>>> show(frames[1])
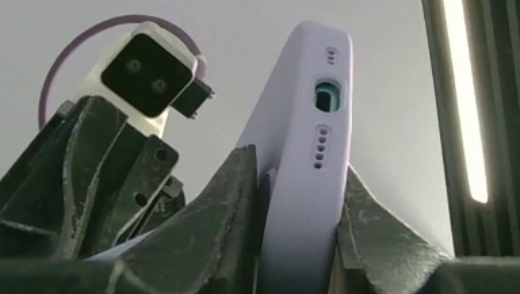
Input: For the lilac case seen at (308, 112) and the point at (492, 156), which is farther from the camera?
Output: The point at (492, 156).
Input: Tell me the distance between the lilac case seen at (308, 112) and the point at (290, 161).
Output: 12 millimeters.
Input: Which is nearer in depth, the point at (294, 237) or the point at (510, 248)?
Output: The point at (294, 237).
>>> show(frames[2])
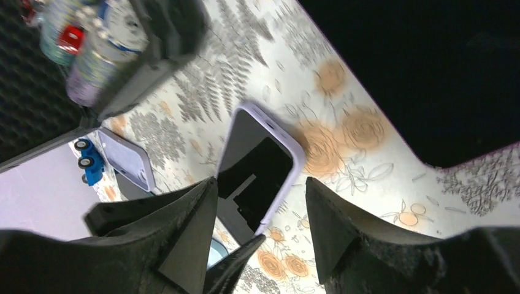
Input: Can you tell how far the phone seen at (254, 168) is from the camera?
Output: 238 millimeters.
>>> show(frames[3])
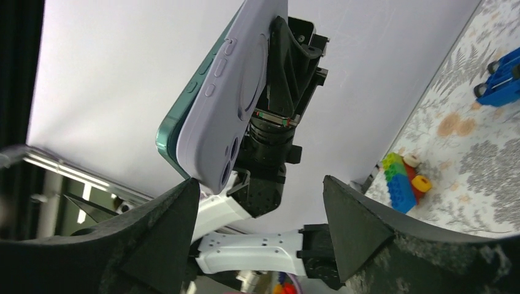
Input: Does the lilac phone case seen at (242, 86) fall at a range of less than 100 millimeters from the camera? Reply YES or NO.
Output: NO.
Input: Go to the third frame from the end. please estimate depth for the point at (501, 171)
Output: 2700 millimeters.
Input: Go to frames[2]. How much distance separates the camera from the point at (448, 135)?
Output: 132 millimeters.
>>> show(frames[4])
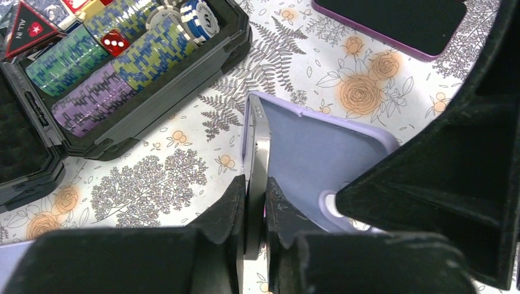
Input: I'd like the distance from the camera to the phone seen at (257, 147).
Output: 110 millimeters.
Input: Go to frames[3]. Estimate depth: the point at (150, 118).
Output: 736 millimeters.
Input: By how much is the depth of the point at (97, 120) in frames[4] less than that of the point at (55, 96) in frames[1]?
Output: 567 millimeters.
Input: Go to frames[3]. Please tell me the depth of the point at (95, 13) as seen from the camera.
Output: 652 millimeters.
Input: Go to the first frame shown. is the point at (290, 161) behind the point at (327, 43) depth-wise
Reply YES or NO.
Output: NO.
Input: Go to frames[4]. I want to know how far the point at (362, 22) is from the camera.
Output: 275 millimeters.
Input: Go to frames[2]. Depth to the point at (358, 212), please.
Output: 94 millimeters.
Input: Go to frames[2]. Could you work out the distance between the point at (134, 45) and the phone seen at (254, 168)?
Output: 139 millimeters.
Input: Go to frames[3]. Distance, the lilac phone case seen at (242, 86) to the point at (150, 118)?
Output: 663 millimeters.
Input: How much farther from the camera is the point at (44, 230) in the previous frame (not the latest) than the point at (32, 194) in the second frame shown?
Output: 1944 millimeters.
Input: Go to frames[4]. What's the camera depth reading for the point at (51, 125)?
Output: 242 millimeters.
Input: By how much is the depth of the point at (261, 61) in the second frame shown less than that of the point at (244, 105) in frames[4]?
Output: 85 millimeters.
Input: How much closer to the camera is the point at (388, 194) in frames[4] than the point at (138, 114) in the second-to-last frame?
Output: 606 millimeters.
